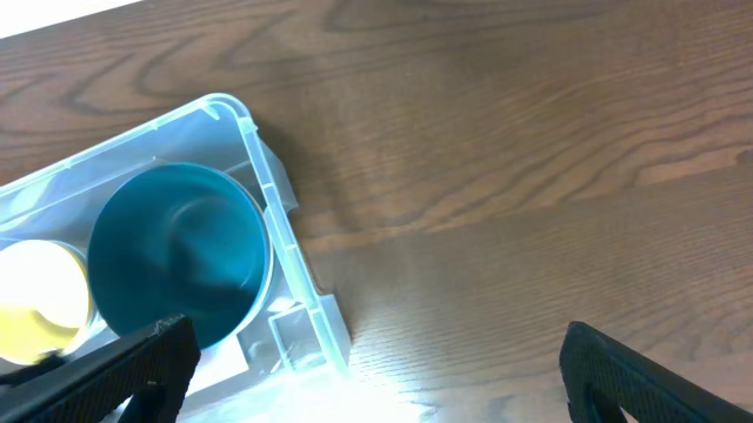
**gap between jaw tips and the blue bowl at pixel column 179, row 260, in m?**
Approximately 0.362 meters

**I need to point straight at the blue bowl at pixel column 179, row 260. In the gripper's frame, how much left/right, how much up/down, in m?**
0.203 meters left, then 0.141 meters down

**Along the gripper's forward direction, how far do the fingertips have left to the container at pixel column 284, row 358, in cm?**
Approximately 23.5 centimeters

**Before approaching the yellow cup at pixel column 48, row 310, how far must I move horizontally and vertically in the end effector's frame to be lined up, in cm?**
33.1 centimeters left, then 18.1 centimeters down

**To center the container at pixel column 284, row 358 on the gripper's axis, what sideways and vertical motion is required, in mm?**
98 millimeters left, then 246 millimeters down

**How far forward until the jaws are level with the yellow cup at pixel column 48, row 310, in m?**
Approximately 0.232 meters

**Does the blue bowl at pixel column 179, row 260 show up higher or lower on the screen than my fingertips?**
Higher

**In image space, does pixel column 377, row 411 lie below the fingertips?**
Yes

